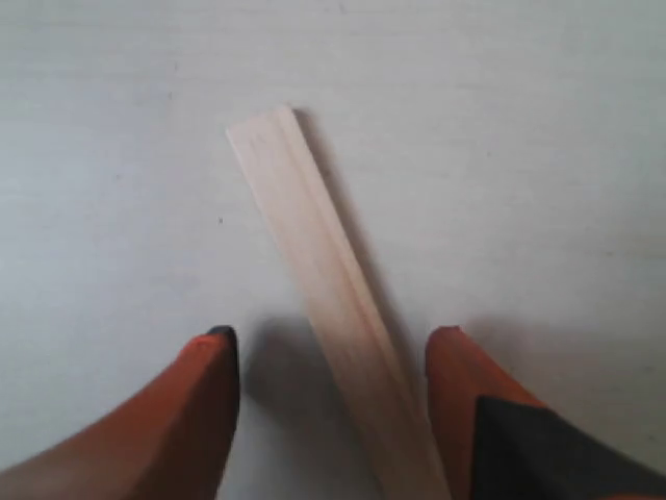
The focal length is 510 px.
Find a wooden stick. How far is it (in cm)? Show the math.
Pixel: (269, 145)
Edges: (312, 324), (371, 298)
Size in pixels = sqrt((371 - 312)^2 + (324 - 298)^2) = 64 px
Actual size ≈ 1.6 cm
Depth = focal length * actual size / size in pixels = 510 * 1.6 / 64 = 12.8 cm
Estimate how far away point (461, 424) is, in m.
0.096
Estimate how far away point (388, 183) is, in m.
0.134
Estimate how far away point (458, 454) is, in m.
0.098
